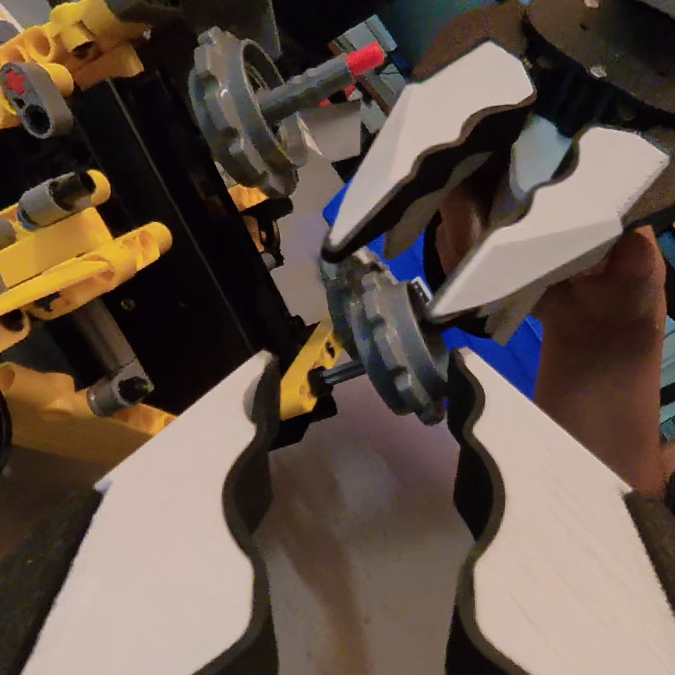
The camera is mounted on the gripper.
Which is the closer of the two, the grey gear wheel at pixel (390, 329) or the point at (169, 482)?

the point at (169, 482)

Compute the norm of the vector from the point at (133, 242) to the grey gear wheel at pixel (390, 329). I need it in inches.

2.4 in

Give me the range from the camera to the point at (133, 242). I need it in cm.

14.5 cm

